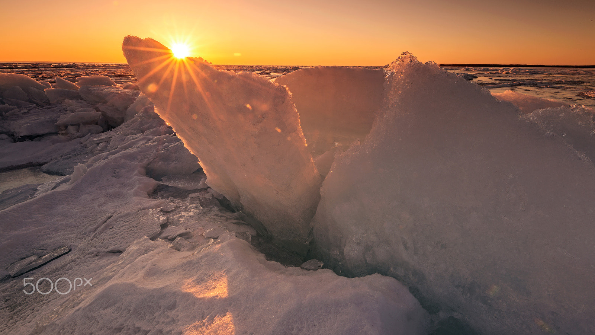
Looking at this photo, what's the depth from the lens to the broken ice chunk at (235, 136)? Approx. 804 mm
